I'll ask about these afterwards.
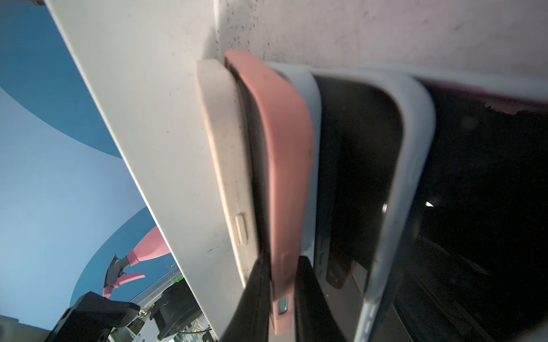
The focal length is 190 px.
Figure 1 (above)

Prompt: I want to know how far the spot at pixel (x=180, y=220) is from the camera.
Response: Approx. 0.144 meters

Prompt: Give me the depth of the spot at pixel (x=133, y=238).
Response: Approx. 0.639 meters

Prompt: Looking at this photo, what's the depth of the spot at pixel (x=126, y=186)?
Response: Approx. 0.578 meters

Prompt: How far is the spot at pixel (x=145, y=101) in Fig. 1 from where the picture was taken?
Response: Approx. 0.104 meters

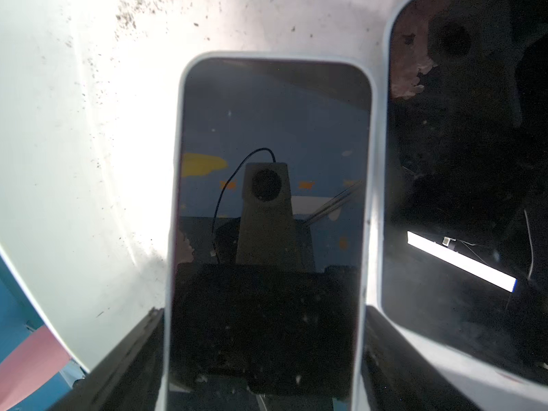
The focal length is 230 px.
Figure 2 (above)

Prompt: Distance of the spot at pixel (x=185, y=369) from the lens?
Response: Approx. 0.073 meters

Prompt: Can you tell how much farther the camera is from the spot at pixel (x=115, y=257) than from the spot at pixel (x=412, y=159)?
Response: Approx. 0.075 meters

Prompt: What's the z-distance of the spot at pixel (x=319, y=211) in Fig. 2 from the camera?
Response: Approx. 0.077 meters

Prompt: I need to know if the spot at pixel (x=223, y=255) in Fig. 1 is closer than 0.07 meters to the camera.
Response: No

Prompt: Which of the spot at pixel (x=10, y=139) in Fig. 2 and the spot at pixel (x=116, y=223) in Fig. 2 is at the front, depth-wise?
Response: The spot at pixel (x=10, y=139) in Fig. 2

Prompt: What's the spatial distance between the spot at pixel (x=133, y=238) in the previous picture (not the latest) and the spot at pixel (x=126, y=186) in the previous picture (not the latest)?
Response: Approx. 0.181 meters

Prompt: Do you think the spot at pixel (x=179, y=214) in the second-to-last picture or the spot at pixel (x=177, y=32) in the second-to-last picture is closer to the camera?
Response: The spot at pixel (x=177, y=32) in the second-to-last picture

